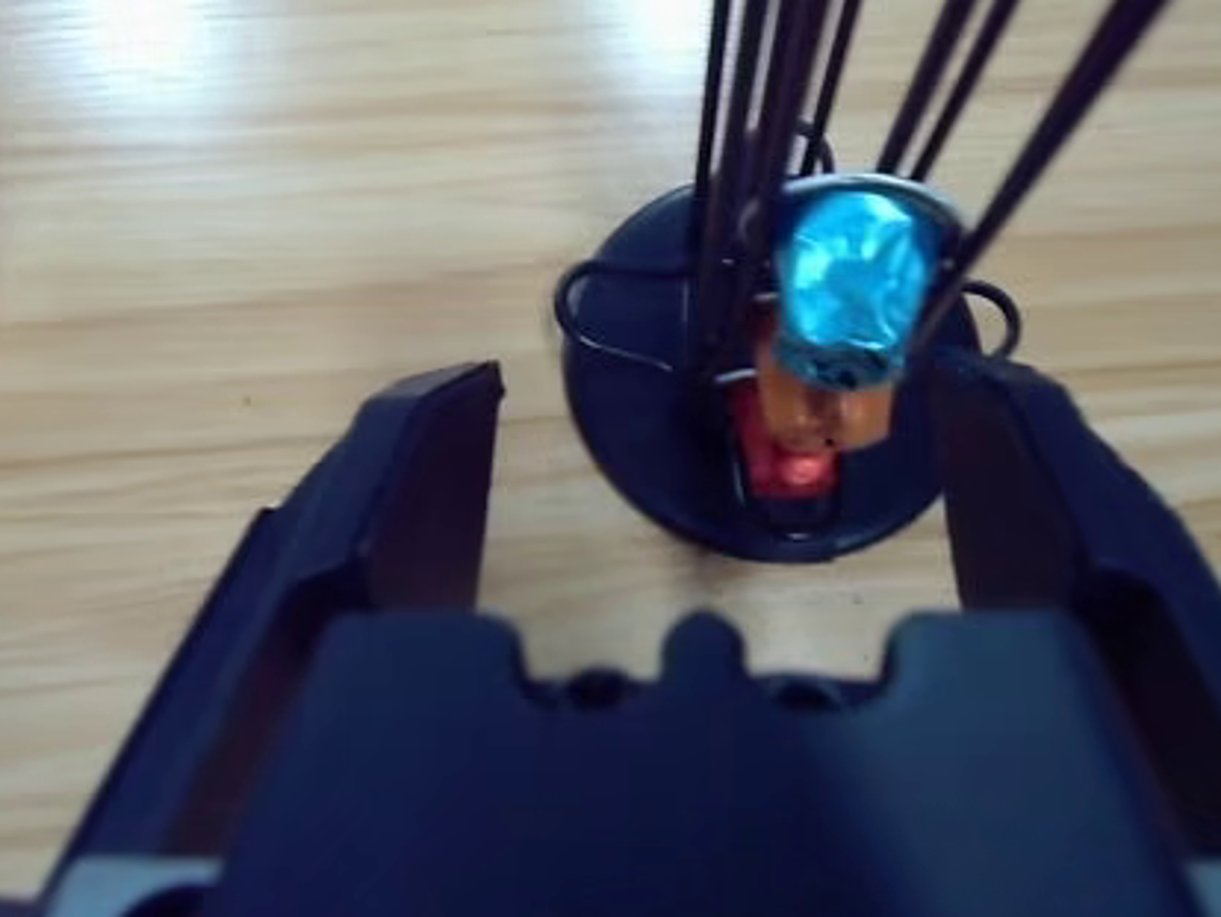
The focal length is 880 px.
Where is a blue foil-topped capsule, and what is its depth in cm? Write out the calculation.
Position in the image: (862, 237)
Opposite edges: (820, 383), (878, 179)
Size in the image = √((878 - 820)² + (383 - 179)²) = 212 px
Actual size ≈ 3.2 cm
Distance from the camera = focal length × actual size / size in the image = 880 × 3.2 / 212 = 13.3 cm
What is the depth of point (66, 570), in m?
0.199
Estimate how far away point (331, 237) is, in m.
0.236
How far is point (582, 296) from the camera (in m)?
0.228
